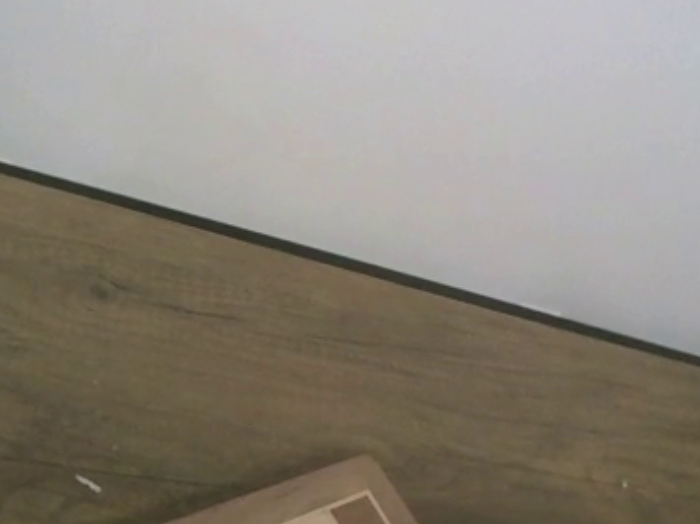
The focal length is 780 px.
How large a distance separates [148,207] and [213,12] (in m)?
0.168

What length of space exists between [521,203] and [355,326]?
18.9 cm

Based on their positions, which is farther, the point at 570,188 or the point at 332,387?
the point at 570,188

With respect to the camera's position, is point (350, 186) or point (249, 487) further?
point (350, 186)

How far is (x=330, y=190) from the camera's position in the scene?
25.14 inches

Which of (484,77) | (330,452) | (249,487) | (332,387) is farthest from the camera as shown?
(484,77)

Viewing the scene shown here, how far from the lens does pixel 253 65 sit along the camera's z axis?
0.552 metres

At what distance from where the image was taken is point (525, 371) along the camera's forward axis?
669 mm

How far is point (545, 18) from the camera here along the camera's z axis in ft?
1.861

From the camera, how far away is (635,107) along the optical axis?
63.3 centimetres

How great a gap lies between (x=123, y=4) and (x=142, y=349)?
22.5 centimetres

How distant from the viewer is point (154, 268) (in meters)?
0.543

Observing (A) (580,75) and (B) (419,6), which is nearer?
(B) (419,6)

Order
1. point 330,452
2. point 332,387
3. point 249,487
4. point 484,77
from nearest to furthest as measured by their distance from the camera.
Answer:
point 249,487 → point 330,452 → point 332,387 → point 484,77

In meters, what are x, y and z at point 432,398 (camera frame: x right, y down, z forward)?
(0.062, 0.104, 0.585)

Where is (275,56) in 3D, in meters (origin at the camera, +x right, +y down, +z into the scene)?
(-0.053, -0.143, 0.551)

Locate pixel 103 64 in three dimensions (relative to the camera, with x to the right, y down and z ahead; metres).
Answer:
(-0.170, -0.136, 0.531)

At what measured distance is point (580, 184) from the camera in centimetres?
67.7

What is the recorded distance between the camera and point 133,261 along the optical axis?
0.538m

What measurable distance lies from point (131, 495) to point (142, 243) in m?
0.208

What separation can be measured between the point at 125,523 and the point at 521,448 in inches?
12.65

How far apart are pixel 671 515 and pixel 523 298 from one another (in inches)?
9.35

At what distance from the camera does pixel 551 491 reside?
0.575m
